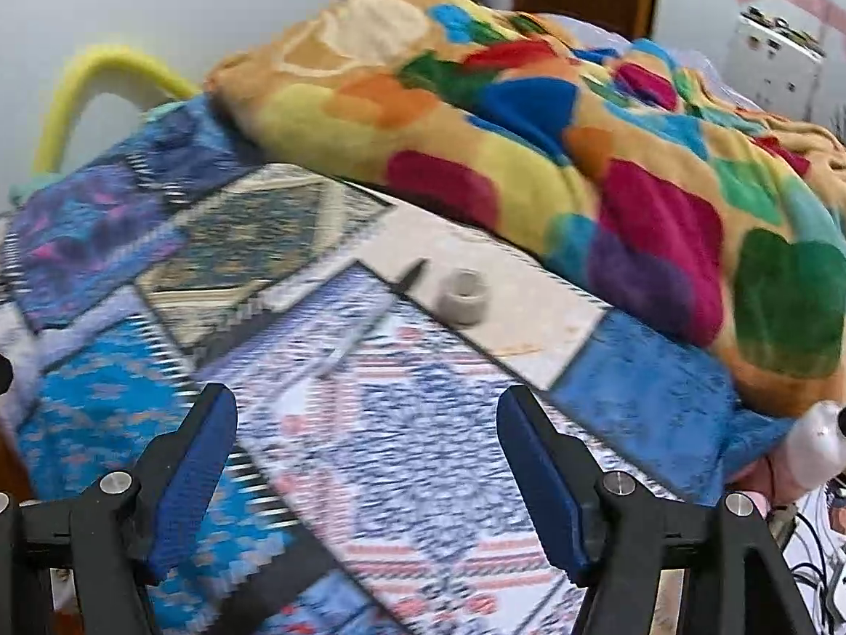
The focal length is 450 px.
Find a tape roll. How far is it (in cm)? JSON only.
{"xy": [462, 306], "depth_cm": 31.6}
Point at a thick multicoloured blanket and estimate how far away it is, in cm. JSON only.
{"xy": [685, 207], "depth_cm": 33.6}
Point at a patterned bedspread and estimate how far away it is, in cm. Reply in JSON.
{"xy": [369, 585], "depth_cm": 20.8}
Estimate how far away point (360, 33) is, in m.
0.629
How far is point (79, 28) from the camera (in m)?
0.867
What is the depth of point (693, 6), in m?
1.179
